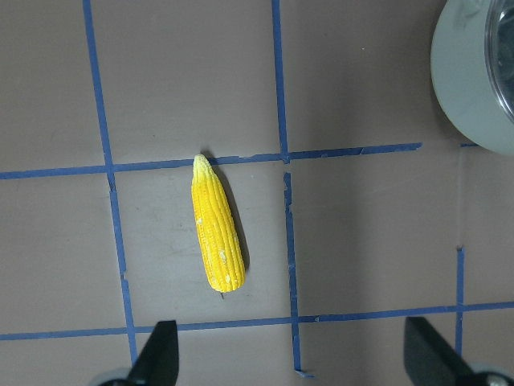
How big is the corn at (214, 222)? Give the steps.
Actual size ~ 19.0 cm
Edges: (199, 154), (229, 290)
Size in the image = sqrt((229 - 199)**2 + (290 - 154)**2) = 139 px
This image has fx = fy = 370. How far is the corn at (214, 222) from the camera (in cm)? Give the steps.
Depth = focal length * actual size / size in the image = 370 * 19.0 / 139 = 50.6 cm
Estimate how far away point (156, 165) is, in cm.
50.5
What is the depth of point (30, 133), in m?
0.497
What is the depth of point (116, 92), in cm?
48.8
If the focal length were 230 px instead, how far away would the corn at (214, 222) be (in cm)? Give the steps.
Depth = focal length * actual size / size in the image = 230 * 19.0 / 139 = 31.4 cm
